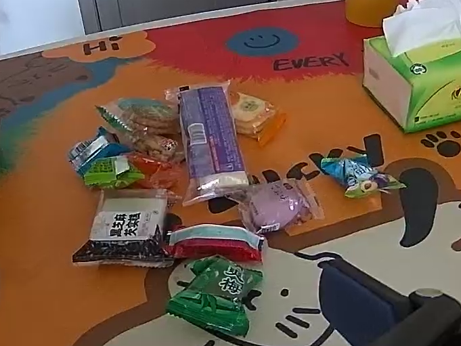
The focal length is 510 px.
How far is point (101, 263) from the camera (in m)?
0.360
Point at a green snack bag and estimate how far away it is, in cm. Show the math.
Location: (210, 303)
Edge pixels: (203, 328), (229, 260)
Span in the image = √((229 − 203)² + (328 − 260)²) = 73 px
Physical span ≈ 4.4 cm
Depth = focal length × physical span / span in the image = 510 × 4.4 / 73 = 30.7 cm
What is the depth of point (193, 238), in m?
0.348
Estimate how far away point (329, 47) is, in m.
0.593
